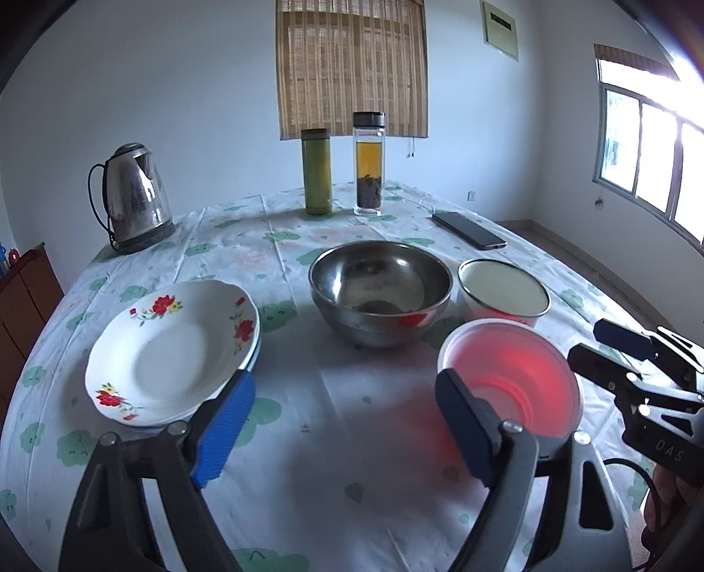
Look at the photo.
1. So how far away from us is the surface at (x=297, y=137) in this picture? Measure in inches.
The surface at (x=297, y=137) has a depth from the camera of 62.2 in.
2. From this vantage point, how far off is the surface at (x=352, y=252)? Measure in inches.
From the lens, the surface at (x=352, y=252) is about 10.8 in away.
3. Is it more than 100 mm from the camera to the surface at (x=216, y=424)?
Nope
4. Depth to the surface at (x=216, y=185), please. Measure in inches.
The camera sees the surface at (x=216, y=185) at a depth of 60.3 in.
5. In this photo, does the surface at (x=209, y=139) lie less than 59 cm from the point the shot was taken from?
Nope
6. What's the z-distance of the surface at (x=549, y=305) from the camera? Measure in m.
The camera is separated from the surface at (x=549, y=305) by 0.208 m.
